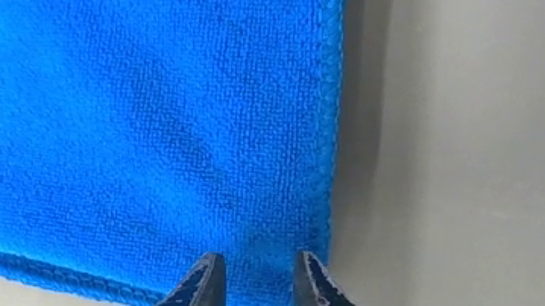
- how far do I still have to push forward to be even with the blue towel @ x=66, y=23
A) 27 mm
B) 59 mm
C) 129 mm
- B
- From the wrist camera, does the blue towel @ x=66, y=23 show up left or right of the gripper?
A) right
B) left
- B
